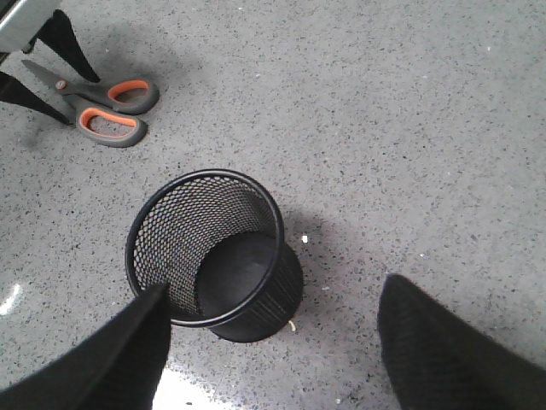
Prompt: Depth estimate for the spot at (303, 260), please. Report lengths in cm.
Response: 30.6 centimetres

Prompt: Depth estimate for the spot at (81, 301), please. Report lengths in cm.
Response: 32.8 centimetres

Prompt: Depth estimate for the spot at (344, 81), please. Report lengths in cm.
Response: 37.3 centimetres

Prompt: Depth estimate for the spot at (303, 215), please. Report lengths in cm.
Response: 32.3 centimetres

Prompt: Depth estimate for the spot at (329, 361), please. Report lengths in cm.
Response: 27.4 centimetres

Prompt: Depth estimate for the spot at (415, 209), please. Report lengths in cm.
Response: 30.8 centimetres

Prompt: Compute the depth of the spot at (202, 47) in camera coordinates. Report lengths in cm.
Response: 42.9 centimetres

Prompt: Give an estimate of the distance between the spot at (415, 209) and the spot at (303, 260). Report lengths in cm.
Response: 9.1 centimetres

